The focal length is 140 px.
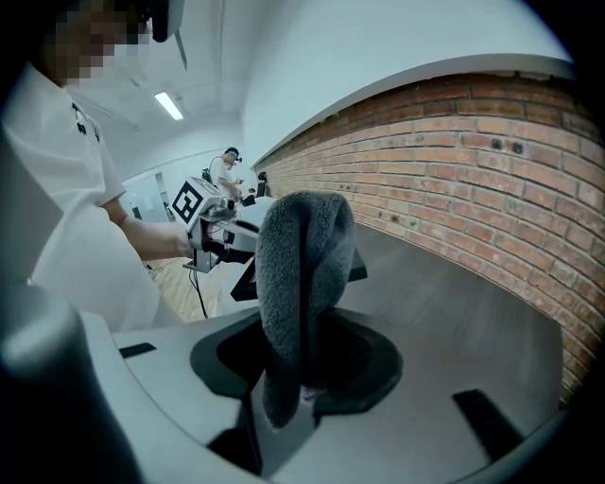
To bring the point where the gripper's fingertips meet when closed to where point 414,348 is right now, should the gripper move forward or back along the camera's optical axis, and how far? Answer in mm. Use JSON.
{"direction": "forward", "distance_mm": 115}

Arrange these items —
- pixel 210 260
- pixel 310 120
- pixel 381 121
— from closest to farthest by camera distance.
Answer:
pixel 210 260
pixel 381 121
pixel 310 120

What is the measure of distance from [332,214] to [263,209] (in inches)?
78.01

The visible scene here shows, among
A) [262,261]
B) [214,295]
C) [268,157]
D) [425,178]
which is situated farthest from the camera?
[268,157]

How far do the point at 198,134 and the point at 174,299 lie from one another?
12.895ft

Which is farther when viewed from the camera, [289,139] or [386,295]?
[289,139]

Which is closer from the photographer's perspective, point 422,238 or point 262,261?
point 262,261

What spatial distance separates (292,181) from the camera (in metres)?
1.638

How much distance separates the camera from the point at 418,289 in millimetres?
359

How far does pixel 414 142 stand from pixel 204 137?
4510 millimetres

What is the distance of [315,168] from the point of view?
1.140m

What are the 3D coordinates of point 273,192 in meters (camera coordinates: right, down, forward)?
(-0.492, -0.851, 2.519)

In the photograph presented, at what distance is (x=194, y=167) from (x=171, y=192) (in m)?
0.920

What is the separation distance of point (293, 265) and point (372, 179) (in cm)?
79.1

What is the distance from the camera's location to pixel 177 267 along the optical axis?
2128mm

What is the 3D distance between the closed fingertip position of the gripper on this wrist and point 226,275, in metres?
0.574

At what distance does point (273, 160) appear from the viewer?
81.05 inches

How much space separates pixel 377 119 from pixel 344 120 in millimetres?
243

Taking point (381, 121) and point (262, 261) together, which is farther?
point (381, 121)

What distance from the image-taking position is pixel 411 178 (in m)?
0.495

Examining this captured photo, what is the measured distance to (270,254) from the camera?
7.6 centimetres

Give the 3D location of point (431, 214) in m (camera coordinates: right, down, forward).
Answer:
(0.535, -0.102, 0.462)

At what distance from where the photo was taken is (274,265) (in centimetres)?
7.6

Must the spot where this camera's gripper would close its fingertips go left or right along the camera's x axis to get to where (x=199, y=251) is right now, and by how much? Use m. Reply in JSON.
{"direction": "left", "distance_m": 0.169}

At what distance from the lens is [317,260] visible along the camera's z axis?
8.5 cm

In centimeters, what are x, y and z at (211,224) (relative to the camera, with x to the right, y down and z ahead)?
(-13.9, -2.3, 20.2)

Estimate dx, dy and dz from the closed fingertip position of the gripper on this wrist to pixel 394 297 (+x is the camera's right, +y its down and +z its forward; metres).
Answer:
(0.283, 0.119, 0.254)
